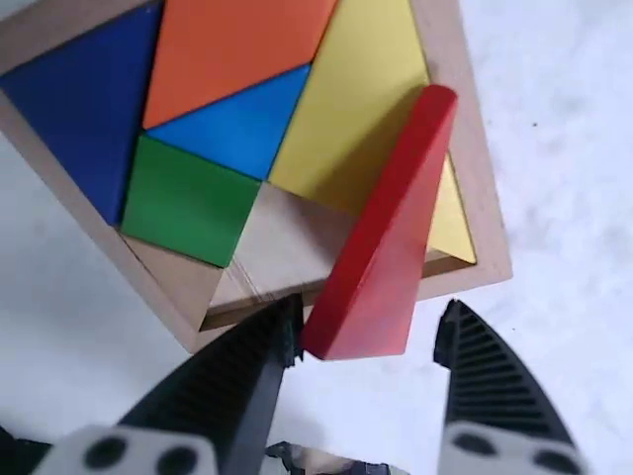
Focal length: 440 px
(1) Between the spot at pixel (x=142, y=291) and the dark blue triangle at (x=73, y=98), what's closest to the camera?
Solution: the dark blue triangle at (x=73, y=98)
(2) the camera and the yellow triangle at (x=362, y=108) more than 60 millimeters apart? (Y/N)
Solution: Y
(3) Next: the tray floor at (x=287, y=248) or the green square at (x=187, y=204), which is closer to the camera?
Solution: the green square
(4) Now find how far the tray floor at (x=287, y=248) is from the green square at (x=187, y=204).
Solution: 36 millimeters
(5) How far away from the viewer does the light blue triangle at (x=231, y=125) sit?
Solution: 109 millimeters
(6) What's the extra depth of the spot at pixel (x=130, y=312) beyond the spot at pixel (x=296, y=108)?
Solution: 65 millimeters
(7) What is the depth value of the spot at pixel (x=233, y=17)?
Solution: 94 millimeters
